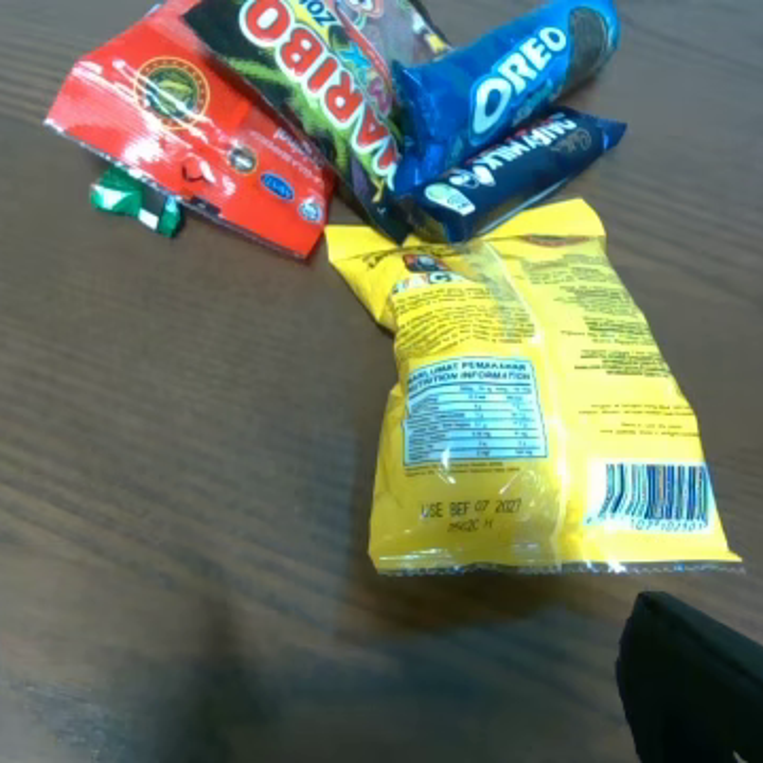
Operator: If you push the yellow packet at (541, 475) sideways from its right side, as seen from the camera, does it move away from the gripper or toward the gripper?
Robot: toward the gripper
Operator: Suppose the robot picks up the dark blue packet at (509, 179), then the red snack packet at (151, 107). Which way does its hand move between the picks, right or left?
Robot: left
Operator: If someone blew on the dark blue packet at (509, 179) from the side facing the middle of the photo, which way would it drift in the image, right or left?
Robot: right
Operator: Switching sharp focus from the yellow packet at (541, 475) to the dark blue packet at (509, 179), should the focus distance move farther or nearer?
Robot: farther
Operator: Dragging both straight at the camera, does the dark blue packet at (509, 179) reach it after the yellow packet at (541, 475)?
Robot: yes
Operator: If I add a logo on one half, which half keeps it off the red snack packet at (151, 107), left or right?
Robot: right
